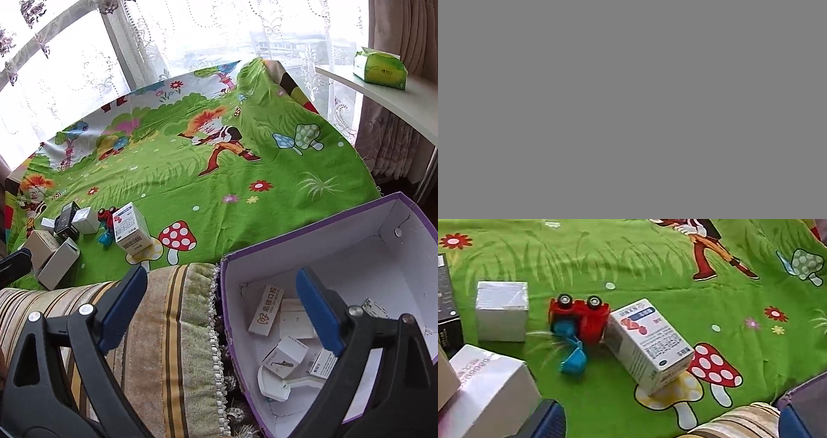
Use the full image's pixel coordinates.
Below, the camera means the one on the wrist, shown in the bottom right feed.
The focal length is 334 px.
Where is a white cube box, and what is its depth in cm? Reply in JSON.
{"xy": [502, 310], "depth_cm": 23.6}
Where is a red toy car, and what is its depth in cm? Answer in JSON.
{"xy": [579, 316], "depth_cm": 27.4}
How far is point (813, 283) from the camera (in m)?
0.500
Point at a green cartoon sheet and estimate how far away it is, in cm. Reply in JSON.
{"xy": [596, 243], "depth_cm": 39.3}
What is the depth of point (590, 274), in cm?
35.5
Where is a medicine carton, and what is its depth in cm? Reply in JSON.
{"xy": [649, 343], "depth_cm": 26.6}
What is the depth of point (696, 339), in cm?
34.3
